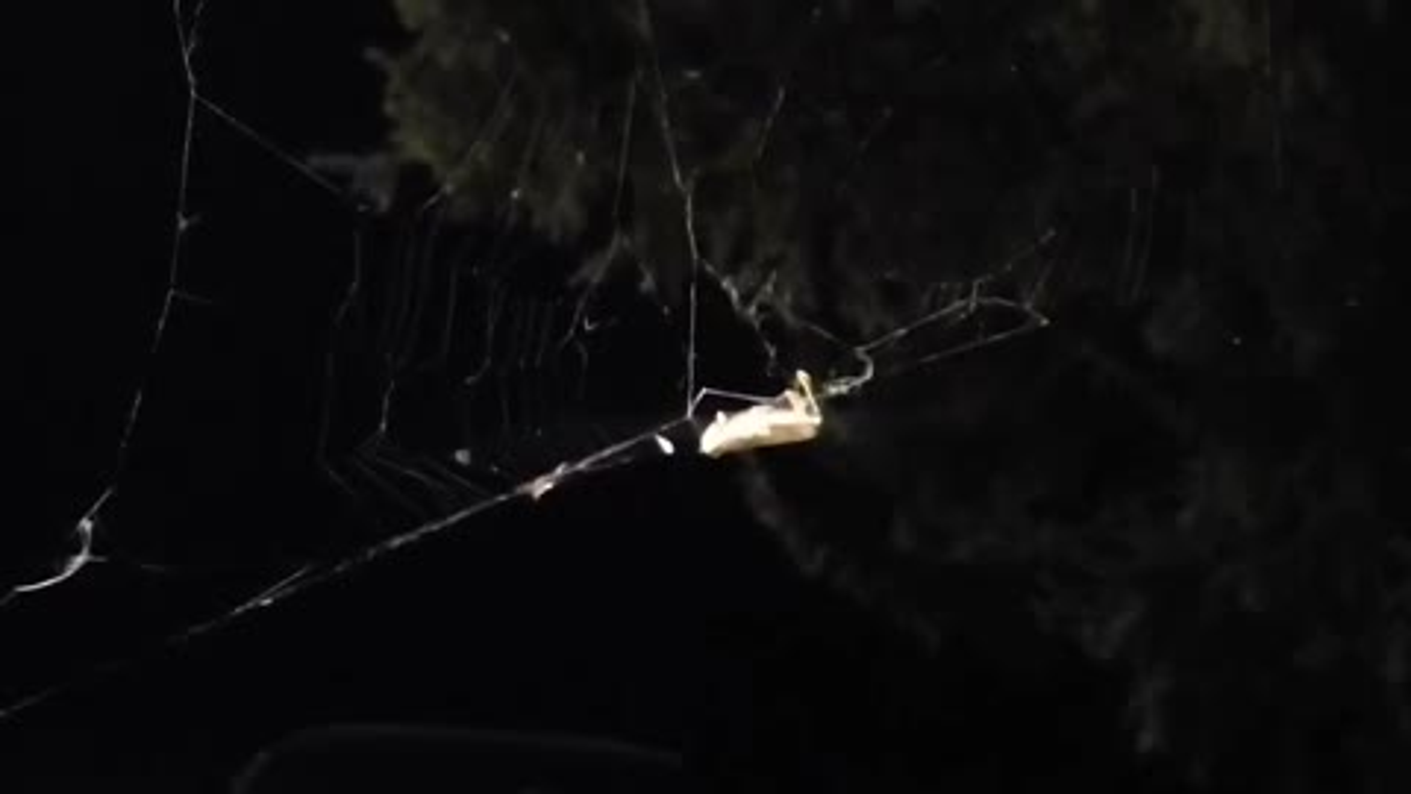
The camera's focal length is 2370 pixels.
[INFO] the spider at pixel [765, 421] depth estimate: 38.4cm.
